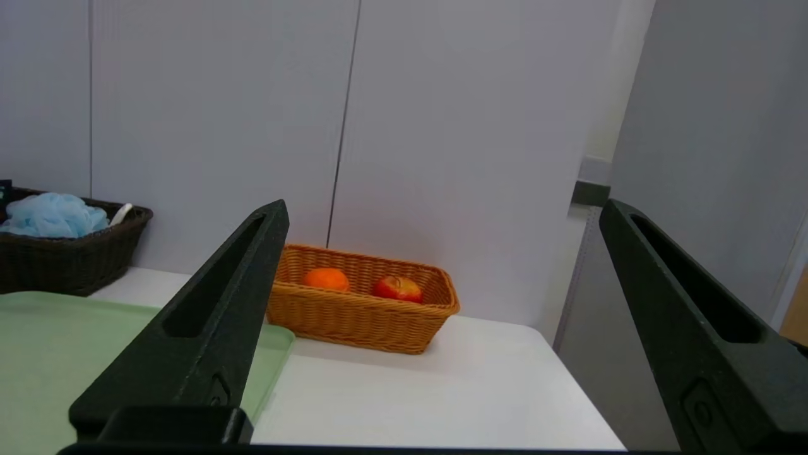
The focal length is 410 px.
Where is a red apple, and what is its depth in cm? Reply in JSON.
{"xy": [396, 288], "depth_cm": 59.9}
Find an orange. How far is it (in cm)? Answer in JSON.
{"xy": [320, 275], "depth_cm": 59.4}
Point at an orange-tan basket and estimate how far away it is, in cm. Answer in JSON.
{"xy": [351, 318], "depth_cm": 54.9}
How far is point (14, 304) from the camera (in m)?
0.520
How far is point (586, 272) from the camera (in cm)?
78.7
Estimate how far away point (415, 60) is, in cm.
64.3
